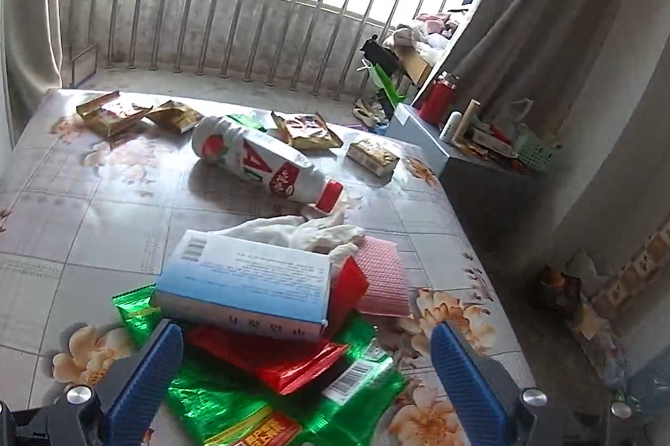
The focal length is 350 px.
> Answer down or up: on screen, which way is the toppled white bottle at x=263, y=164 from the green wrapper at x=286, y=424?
up
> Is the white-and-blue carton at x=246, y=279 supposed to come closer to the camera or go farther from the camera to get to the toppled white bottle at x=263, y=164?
farther
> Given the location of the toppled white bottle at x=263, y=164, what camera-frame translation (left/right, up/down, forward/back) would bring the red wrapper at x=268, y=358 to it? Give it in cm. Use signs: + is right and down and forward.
(-2.1, -17.0, +15.9)
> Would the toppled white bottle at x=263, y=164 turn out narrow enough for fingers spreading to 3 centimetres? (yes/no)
No.
